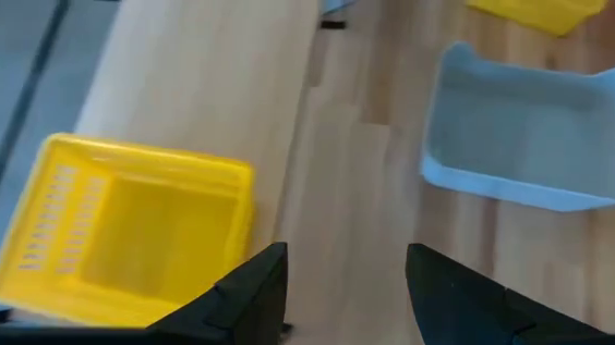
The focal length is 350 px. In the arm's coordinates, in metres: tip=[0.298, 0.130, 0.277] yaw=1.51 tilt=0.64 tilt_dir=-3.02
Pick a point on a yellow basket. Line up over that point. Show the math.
Yellow basket: pixel (127, 235)
Spot straight below the gripper: (368, 289)
Error right in the picture ≈ -0.184 m
Error up in the picture ≈ 0.037 m
Picture right, in the arm's axes = (cos(yaw), sin(yaw)) = (cos(1.51), sin(1.51)) = (0.061, 0.998)
Picture up, in the arm's axes = (-sin(yaw), cos(yaw)) = (-0.998, 0.061)
Move = error right × picture right + error up × picture up = -0.184 × (0.061, 0.998) + 0.037 × (-0.998, 0.061) = (-0.048, -0.181) m
New position = tip + move = (0.298, 0.130) + (-0.048, -0.181) = (0.250, -0.051) m
Length of the move = √((-0.048)² + (-0.181)²) = 0.187 m
Lined up before moving (within 0.02 m)? 0.187 ≥ 0.02, so no
